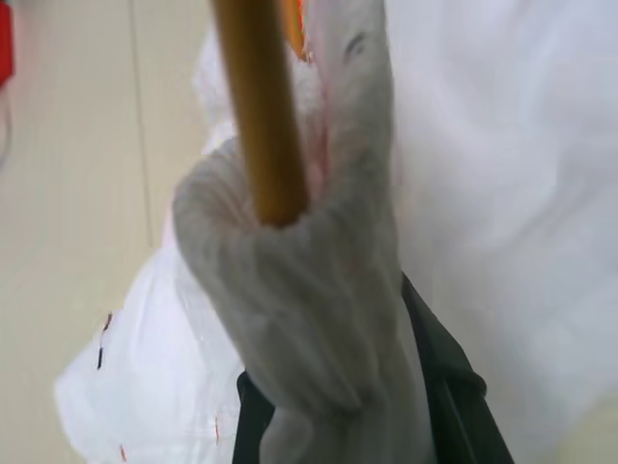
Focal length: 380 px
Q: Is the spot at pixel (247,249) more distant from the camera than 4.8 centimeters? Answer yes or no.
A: yes
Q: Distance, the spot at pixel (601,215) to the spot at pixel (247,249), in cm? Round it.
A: Around 12 centimeters.
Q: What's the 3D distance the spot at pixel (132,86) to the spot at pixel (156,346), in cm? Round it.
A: roughly 20 centimeters
